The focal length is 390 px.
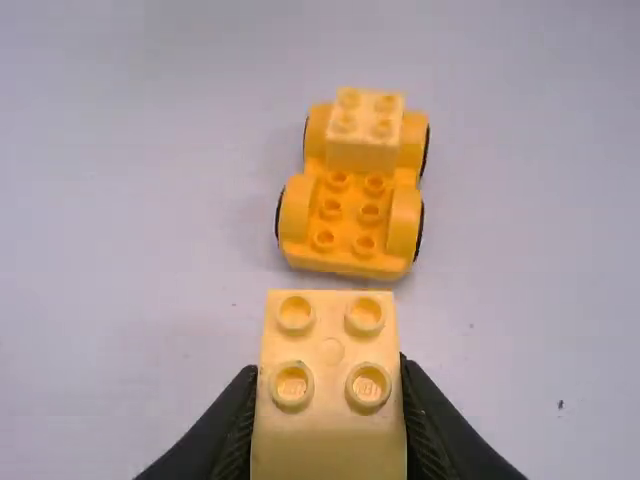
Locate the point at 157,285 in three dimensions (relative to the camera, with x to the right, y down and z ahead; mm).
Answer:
(-76, 19, 174)

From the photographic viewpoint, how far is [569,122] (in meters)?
0.223

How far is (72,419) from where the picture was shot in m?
0.144

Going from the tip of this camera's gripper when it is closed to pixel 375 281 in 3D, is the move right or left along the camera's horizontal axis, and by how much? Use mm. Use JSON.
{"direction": "right", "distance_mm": 20}

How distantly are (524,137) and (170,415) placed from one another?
0.222 meters

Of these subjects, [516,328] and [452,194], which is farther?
[452,194]

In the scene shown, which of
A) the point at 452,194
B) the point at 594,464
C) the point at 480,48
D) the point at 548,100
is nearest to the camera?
the point at 594,464

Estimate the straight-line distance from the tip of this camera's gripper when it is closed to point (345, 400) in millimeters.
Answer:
10

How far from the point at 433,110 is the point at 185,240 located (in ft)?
0.520

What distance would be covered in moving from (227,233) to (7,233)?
11.0cm

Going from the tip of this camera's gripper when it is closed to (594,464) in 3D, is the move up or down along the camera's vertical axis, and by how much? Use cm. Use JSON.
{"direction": "down", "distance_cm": 4.1}

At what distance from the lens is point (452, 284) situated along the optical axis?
0.170 metres

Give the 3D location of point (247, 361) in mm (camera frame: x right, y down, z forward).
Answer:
(-32, 47, 154)

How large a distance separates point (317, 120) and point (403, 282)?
8.4 cm

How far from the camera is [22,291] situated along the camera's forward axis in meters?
0.174

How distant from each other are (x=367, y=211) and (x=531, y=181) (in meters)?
0.097

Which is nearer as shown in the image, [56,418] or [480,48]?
[56,418]

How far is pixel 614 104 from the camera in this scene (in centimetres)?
23.0

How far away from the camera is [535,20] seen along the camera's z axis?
0.281 metres

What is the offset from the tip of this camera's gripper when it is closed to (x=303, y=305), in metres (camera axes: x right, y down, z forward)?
(-0.007, -0.019, 0.001)

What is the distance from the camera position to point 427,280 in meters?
0.171

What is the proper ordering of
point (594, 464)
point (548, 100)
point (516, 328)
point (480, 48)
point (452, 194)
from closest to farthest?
1. point (594, 464)
2. point (516, 328)
3. point (452, 194)
4. point (548, 100)
5. point (480, 48)

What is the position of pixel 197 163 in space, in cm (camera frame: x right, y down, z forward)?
(-7.2, -4.4, 21.3)

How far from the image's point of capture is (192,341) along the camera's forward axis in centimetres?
15.9

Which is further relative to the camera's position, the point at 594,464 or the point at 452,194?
the point at 452,194

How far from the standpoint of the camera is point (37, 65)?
0.881ft
